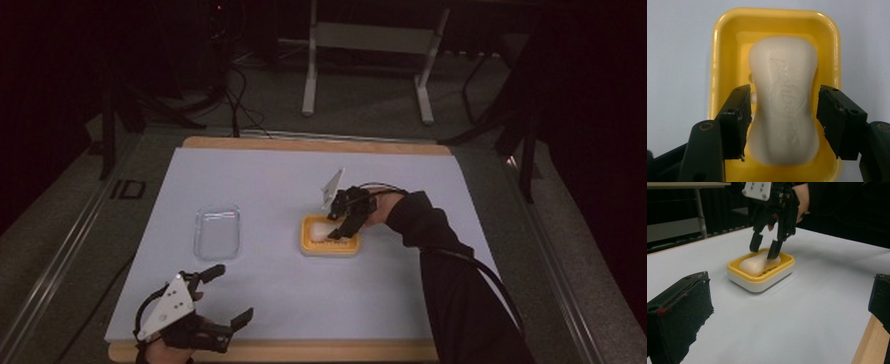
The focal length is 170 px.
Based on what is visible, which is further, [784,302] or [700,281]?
[784,302]

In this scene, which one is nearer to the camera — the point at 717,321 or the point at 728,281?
the point at 717,321

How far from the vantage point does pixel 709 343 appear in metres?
0.215

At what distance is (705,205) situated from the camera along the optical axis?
2.123 metres

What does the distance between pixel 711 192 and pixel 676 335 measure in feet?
7.870

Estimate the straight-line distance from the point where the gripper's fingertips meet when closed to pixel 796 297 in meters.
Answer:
0.195

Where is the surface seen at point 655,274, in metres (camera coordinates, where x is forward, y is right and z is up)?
(0.361, -0.244, -0.003)

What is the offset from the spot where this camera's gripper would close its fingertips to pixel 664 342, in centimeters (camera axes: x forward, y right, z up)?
(-5.5, -5.0, -1.7)

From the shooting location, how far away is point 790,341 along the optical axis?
0.722 ft

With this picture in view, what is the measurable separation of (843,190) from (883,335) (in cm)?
26.8

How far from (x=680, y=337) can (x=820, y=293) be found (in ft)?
0.921

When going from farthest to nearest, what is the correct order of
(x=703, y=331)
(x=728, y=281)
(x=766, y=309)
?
(x=728, y=281) > (x=766, y=309) > (x=703, y=331)

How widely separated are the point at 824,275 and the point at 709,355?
0.275m

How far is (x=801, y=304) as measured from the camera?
284 mm

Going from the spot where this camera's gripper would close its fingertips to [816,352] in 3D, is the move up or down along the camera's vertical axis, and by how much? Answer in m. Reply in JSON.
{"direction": "down", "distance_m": 0.094}

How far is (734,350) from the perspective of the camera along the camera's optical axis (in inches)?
8.16

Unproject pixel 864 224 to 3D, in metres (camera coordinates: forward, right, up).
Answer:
(0.348, 0.208, 0.106)

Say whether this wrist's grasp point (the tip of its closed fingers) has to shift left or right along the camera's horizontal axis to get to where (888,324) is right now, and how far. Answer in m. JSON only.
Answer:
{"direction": "right", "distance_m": 0.044}

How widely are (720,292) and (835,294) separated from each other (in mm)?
217

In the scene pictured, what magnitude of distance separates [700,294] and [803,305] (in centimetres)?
22.6

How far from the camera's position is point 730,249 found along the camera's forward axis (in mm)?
483

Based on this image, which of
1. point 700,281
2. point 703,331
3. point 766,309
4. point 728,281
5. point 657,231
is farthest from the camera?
point 657,231

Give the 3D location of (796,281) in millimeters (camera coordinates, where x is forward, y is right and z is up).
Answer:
(347, 60, -17)

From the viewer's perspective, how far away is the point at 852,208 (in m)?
0.336

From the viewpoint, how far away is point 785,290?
31.9 centimetres

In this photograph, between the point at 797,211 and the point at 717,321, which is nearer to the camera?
the point at 717,321

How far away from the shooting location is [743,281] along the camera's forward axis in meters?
0.299
